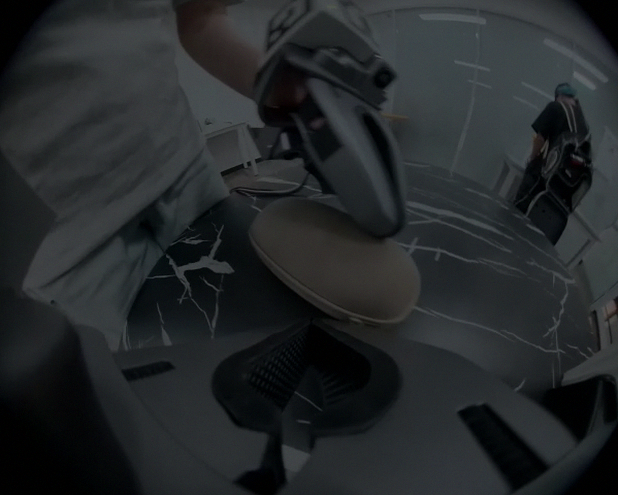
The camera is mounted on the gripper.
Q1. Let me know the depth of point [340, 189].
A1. Estimated at 91 mm.

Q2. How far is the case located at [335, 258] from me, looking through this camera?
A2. Approximately 98 mm.

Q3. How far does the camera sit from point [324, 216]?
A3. Roughly 112 mm from the viewpoint.

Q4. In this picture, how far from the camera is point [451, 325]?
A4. It's about 100 mm away.

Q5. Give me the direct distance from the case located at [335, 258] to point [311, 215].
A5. Around 38 mm.

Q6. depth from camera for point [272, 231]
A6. Looks like 119 mm.

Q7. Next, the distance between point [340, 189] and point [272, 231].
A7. Best guess: 60 mm.

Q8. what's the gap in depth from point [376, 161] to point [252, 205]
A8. Point [252, 205] sits 167 mm further back.

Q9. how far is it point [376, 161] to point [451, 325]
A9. Roughly 151 mm in a straight line.

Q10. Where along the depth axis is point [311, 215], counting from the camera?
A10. Close to 114 mm.

